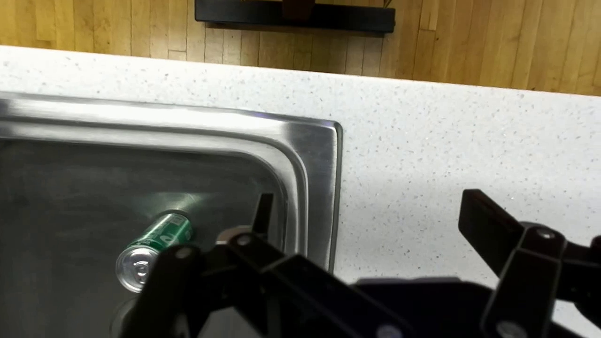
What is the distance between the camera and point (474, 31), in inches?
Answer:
44.0 inches or so.
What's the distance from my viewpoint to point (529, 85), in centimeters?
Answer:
It's about 117.1 centimeters away.
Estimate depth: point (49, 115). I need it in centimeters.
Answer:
Somewhere near 30.0 centimeters.
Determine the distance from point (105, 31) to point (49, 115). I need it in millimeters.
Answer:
Around 911 millimeters, point to point.
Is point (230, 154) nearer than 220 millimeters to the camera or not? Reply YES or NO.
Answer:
NO
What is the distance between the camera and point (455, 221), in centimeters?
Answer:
Estimated at 35.0 centimeters.
